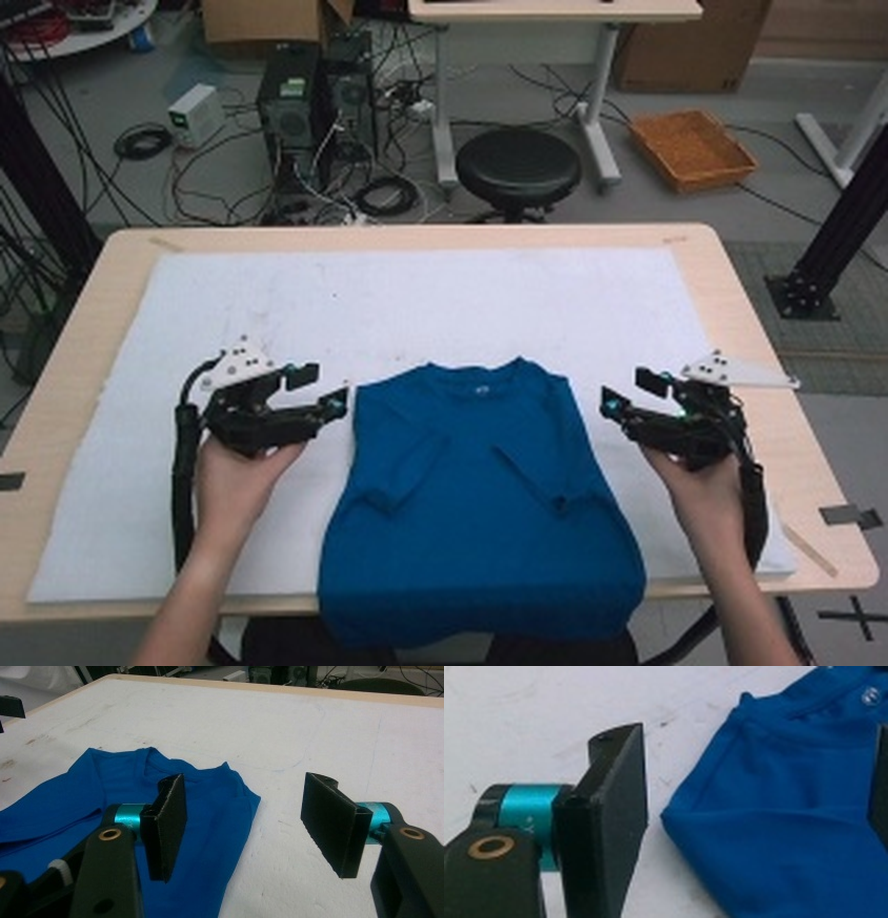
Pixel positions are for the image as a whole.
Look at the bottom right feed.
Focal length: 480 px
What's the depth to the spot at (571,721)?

roughly 24.9cm

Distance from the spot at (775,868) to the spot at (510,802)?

roughly 12.3cm

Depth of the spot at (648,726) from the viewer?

roughly 24.9cm

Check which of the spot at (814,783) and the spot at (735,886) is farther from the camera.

the spot at (814,783)

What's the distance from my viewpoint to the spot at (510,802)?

roughly 8.6cm

